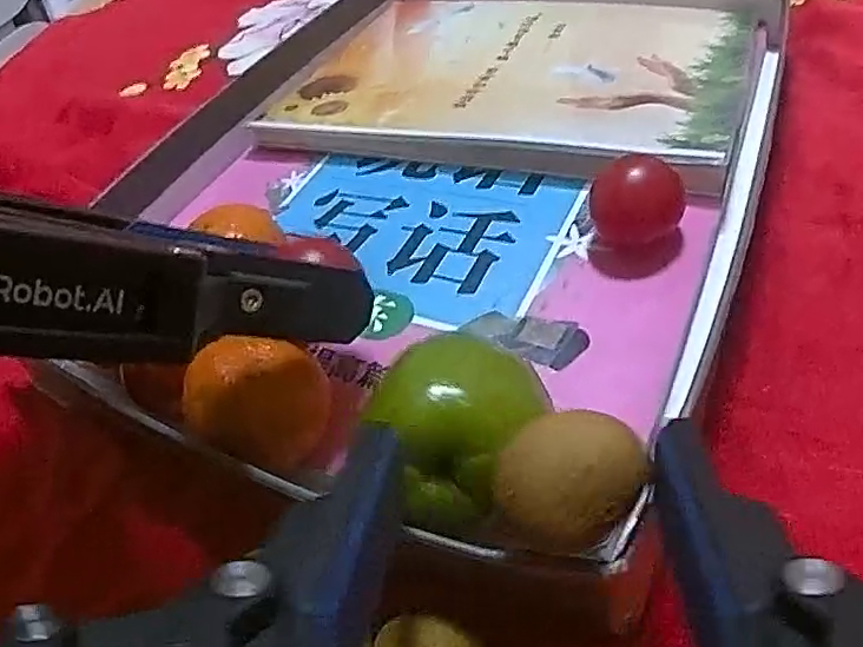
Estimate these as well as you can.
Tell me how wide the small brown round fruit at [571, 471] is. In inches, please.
1.0 in
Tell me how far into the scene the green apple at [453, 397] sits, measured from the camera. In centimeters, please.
13.6 cm
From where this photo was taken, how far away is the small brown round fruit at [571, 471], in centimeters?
11.3 cm
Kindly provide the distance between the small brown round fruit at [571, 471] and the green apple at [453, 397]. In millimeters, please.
32 mm
